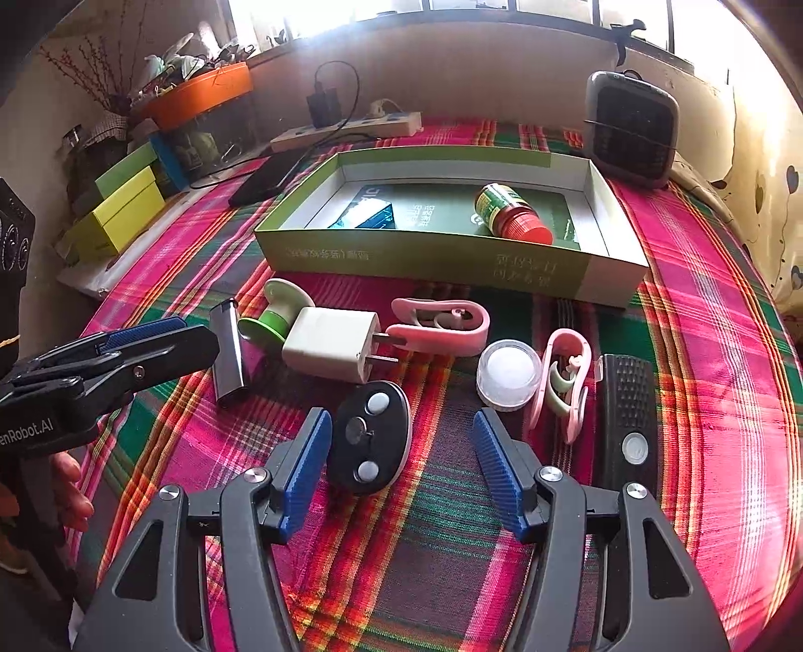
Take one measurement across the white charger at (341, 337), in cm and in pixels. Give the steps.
Actual size ≈ 3.3 cm
Endpoints: (337, 379), (344, 310)
Apparent size = √((344 - 337)² + (379 - 310)²) = 69 px
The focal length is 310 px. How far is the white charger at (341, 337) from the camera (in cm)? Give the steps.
Distance = focal length · actual size / apparent size = 310 · 3.3 / 69 = 14.8 cm
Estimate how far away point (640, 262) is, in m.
0.129
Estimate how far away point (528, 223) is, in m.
0.158
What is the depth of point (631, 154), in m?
0.227
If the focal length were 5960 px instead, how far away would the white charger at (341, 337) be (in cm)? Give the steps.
Distance = focal length · actual size / apparent size = 5960 · 3.3 / 69 = 285.0 cm
